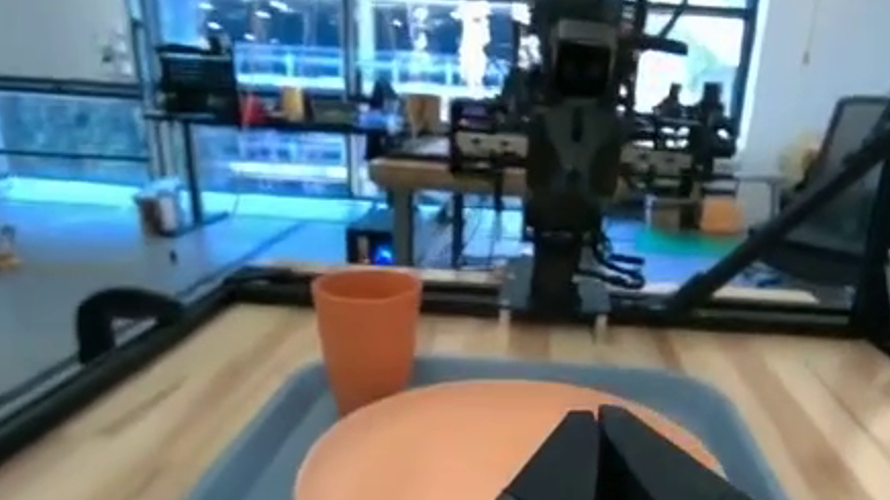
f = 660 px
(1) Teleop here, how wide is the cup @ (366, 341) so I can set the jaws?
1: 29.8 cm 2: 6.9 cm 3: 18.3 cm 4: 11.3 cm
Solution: 2
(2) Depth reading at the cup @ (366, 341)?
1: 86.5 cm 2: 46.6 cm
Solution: 2
